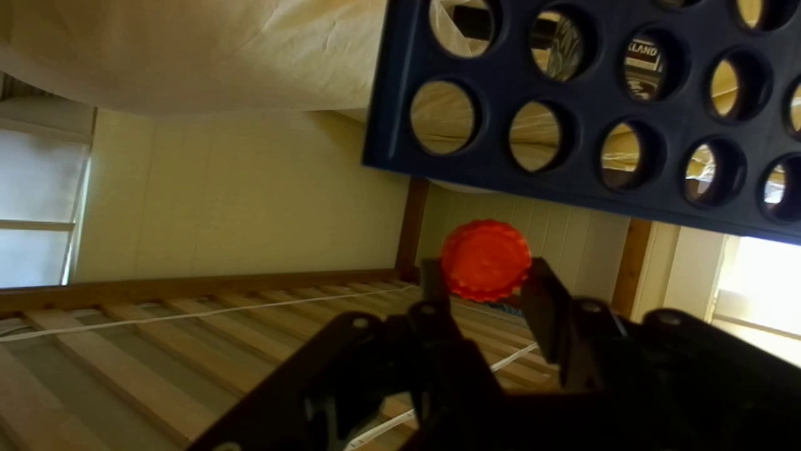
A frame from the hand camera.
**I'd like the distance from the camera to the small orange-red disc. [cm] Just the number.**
15.7

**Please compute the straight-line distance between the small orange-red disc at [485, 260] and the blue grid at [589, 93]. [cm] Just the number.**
6.7

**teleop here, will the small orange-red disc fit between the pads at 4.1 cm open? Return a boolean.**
True

